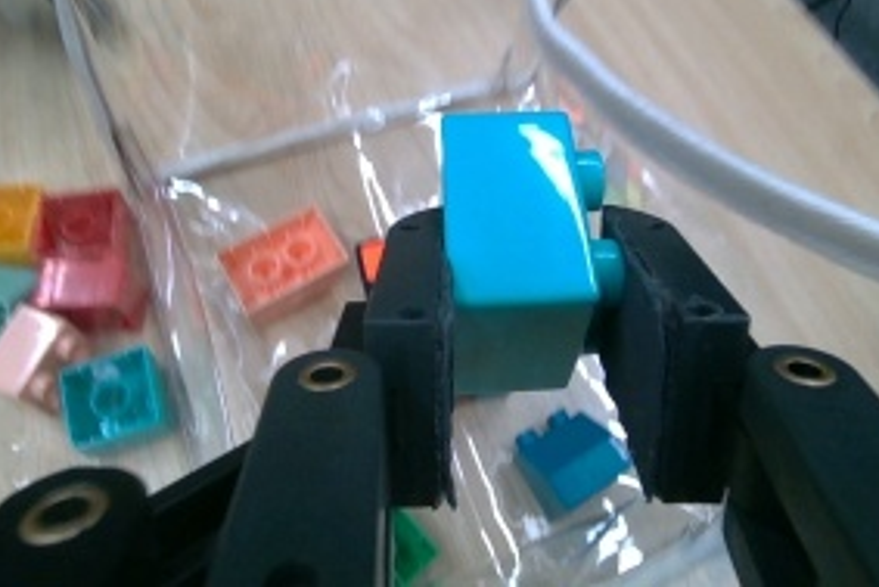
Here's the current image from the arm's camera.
Scanning the photo from the right edge inward, does the orange brick near x=284, y=259 show up later than the blue brick near x=569, y=458?
Options: no | yes
yes
If the lens is focused on the blue brick near x=569, y=458, should I tell the photographer to turn the focus nearer or farther to sharpen the cyan brick near x=510, y=228?
Options: farther | nearer
nearer
After a left-right flip of the image, is the orange brick near x=284, y=259 to the right or left of the blue brick near x=569, y=458?
Options: right | left
right
If pixels are streamed from the bottom row upward, does the blue brick near x=569, y=458 arrive before the cyan brick near x=510, y=228?
Options: yes | no
yes
